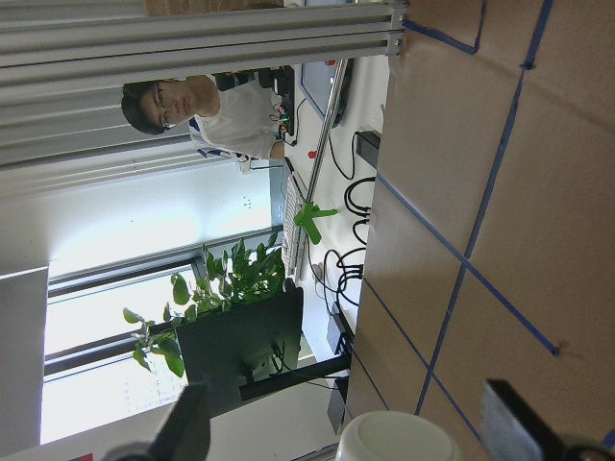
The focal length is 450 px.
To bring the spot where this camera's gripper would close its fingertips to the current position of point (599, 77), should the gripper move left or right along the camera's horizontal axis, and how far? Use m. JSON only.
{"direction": "right", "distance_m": 0.227}

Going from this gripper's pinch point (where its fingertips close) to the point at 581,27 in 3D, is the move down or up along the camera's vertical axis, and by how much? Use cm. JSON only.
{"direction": "up", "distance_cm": 22.7}

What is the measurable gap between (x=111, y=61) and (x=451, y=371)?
0.614 m

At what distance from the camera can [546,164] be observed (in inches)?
17.10

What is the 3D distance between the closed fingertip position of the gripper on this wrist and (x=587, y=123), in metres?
0.354

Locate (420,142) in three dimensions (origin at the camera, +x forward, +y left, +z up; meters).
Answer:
(0.620, -0.154, 0.122)

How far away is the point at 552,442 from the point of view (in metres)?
0.110

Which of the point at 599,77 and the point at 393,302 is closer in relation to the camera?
the point at 599,77

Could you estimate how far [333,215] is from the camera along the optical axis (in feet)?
3.872

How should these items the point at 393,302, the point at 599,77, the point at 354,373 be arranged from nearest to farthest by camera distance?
the point at 599,77 → the point at 393,302 → the point at 354,373

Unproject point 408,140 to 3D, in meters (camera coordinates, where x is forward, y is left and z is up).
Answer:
(0.644, -0.143, 0.129)

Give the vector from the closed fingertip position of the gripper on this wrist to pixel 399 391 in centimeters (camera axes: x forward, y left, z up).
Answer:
(70.8, -16.2, -25.5)

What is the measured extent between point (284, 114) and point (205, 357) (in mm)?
710

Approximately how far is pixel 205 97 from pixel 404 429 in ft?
4.833

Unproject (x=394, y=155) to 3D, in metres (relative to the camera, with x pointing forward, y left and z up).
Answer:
(0.689, -0.131, 0.116)

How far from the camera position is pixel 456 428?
69.8cm

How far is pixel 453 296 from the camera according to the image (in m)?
0.629

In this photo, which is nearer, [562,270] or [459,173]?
[562,270]

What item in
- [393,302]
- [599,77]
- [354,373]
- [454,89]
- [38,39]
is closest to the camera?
[599,77]

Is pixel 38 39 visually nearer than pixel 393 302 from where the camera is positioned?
Yes

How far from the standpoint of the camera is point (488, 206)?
0.522 metres

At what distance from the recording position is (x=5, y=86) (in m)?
0.450

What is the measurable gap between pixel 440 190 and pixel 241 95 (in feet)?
3.697

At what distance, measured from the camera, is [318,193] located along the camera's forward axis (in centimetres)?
124.7

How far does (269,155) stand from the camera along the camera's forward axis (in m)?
1.756

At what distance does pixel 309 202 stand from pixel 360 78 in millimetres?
321

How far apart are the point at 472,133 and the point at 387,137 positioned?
0.191 m
